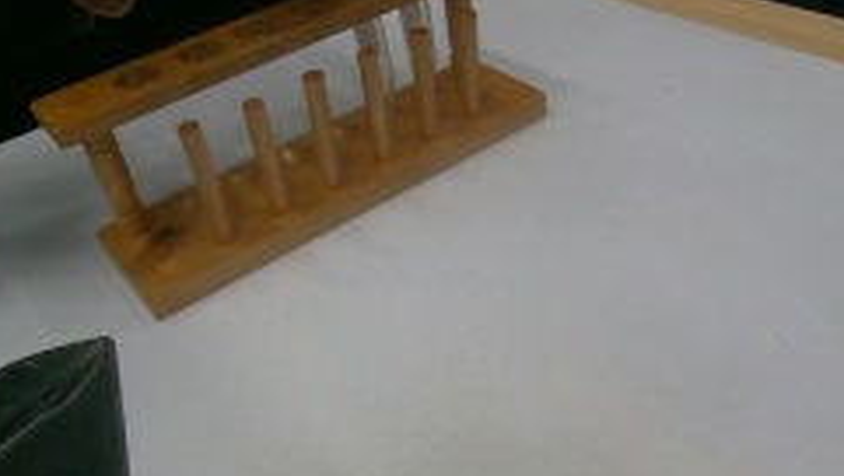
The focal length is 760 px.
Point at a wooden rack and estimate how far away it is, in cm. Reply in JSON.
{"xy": [187, 243], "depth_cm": 35.6}
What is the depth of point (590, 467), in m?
0.26
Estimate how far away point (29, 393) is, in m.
0.07
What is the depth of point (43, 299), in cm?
36.2
